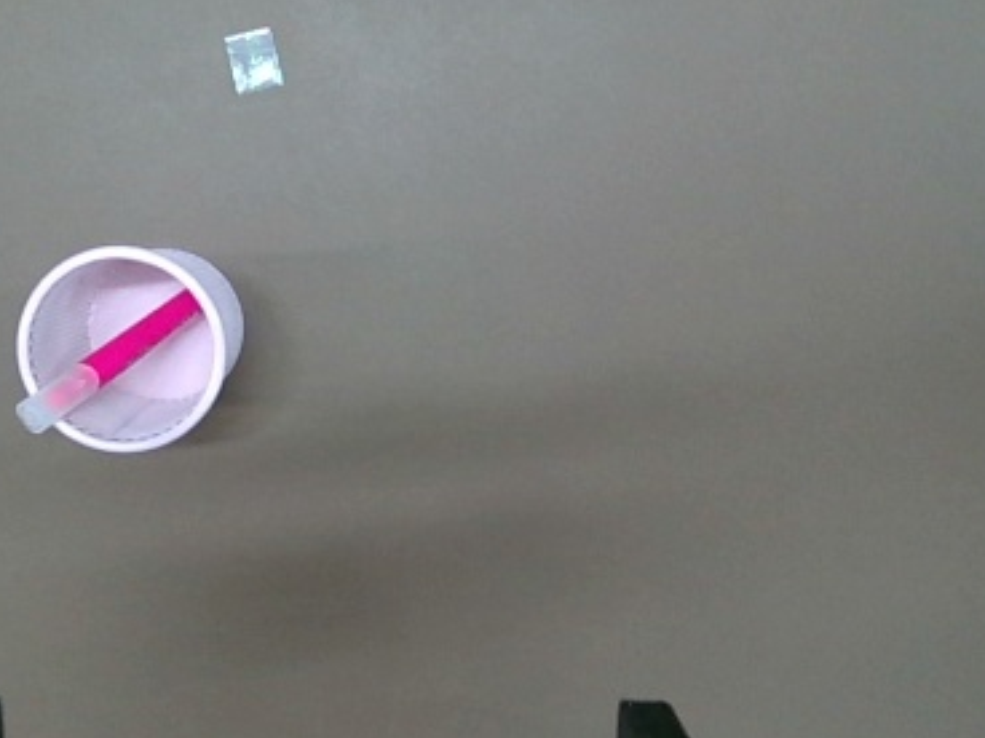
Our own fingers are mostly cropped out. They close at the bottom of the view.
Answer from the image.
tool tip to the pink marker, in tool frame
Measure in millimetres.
111 to the left, then 23 up, then 300 forward
